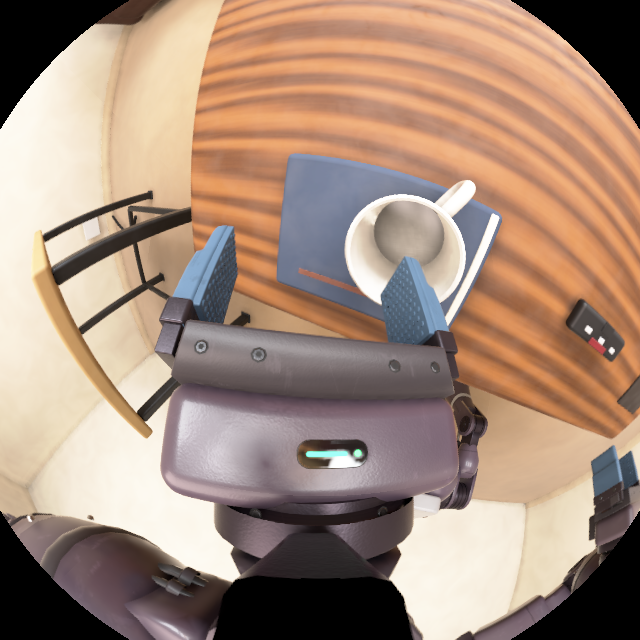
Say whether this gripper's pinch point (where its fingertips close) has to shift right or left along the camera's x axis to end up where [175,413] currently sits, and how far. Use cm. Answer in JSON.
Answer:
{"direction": "left", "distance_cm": 3.7}

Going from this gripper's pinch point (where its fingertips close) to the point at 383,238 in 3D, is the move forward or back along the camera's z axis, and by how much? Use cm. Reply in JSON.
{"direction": "forward", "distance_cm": 10.3}

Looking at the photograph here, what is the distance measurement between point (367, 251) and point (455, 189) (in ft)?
0.34

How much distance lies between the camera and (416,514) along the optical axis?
38.8 centimetres

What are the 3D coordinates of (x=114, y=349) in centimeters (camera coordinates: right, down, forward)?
(-227.7, 32.7, 173.3)

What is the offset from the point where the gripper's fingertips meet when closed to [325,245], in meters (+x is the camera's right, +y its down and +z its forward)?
(0.008, -0.060, 0.142)

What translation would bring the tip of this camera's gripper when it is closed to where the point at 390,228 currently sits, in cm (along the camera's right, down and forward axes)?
(7.8, -6.6, 9.3)

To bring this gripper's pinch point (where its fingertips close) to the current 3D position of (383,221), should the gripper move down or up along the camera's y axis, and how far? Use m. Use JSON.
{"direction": "up", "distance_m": 0.073}

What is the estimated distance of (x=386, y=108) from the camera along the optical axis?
0.546 feet

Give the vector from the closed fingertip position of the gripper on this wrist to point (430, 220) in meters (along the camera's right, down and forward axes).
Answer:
(0.116, -0.070, 0.070)

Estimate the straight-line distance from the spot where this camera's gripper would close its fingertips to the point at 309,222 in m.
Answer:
0.16

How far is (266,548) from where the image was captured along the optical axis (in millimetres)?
31

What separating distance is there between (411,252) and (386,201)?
10.9 cm

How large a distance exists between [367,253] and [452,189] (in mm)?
104

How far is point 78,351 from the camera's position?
30.1 centimetres

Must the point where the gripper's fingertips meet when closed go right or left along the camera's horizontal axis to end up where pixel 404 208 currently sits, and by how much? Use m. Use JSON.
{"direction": "right", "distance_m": 0.090}

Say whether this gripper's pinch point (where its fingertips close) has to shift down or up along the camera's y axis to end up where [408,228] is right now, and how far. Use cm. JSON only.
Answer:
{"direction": "up", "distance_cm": 6.4}

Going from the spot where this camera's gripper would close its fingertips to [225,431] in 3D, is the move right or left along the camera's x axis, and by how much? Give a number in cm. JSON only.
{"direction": "left", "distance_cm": 2.2}

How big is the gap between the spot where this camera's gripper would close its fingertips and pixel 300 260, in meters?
0.18

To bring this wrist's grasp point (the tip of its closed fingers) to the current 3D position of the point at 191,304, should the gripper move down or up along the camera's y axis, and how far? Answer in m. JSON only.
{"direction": "down", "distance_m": 0.027}
